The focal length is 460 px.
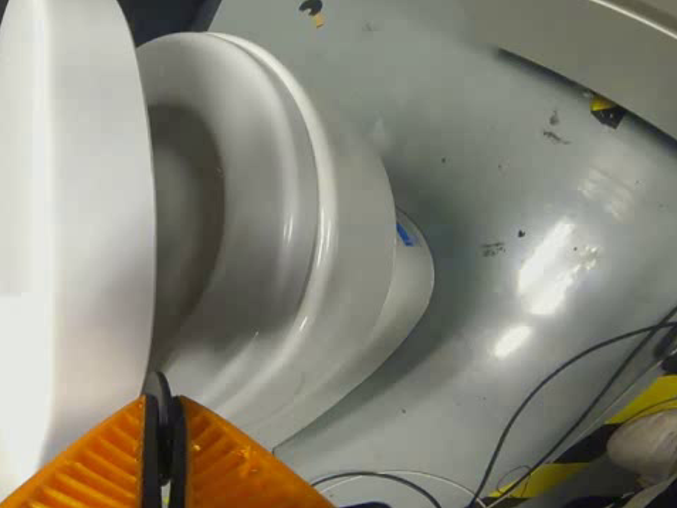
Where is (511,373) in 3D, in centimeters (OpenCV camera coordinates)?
(22.5, 16.7, 53.3)

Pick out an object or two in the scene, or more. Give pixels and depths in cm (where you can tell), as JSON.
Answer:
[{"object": "grey glossy floor", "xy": [525, 163], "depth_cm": 55.9}, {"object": "white ceramic toilet", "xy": [243, 249]}, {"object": "white plastic toilet lid", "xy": [60, 219]}, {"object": "white oval seat", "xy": [307, 234]}]

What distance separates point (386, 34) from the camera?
0.672 metres

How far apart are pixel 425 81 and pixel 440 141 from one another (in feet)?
0.357

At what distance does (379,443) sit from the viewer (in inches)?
23.43

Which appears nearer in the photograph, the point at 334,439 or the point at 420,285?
the point at 420,285

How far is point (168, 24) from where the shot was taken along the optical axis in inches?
35.79

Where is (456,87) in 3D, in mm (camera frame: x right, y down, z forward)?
(183, -255, 612)

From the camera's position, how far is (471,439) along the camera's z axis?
53.6cm

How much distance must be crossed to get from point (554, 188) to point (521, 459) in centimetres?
37.0

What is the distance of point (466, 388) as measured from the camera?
0.558 metres

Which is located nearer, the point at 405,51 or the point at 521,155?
the point at 521,155

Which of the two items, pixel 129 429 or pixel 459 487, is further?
pixel 459 487

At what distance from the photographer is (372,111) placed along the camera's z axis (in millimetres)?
677

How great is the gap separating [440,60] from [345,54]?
173 mm

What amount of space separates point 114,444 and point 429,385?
1.735 ft

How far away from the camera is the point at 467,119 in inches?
23.68

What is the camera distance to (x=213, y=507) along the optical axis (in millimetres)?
85
